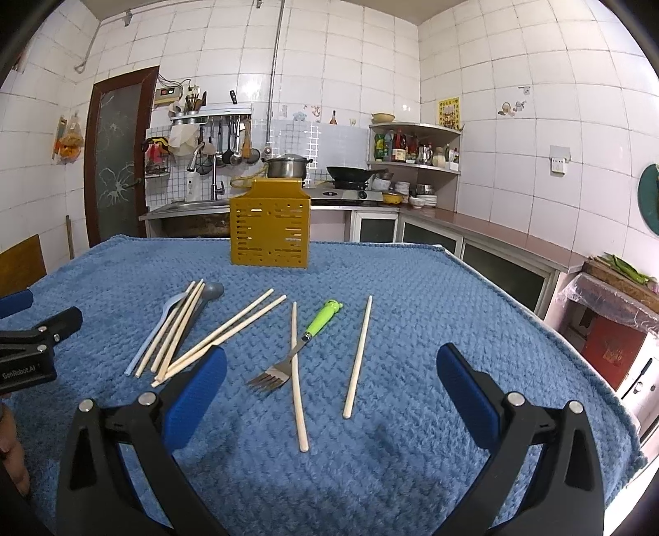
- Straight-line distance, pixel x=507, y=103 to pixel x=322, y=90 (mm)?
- 1379 mm
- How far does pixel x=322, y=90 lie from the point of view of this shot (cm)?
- 161.8 cm
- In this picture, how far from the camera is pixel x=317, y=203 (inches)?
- 54.5 in
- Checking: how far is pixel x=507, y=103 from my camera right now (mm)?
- 1081 mm
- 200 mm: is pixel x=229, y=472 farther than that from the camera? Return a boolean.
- false
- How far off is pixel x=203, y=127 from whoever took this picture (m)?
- 1.420 m
